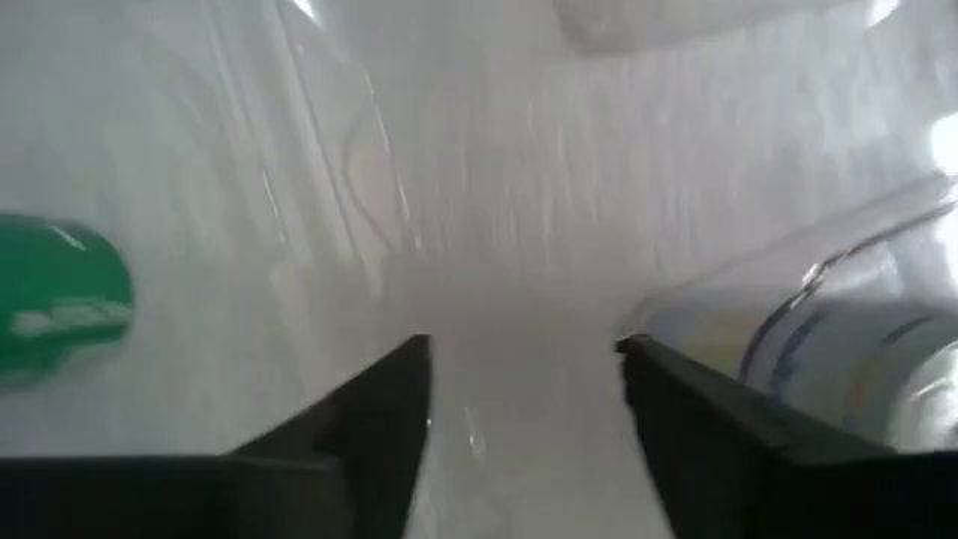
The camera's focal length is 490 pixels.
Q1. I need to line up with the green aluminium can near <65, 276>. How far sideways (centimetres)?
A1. 15.6 cm left.

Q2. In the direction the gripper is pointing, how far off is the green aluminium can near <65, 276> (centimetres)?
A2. Around 5.9 cm.

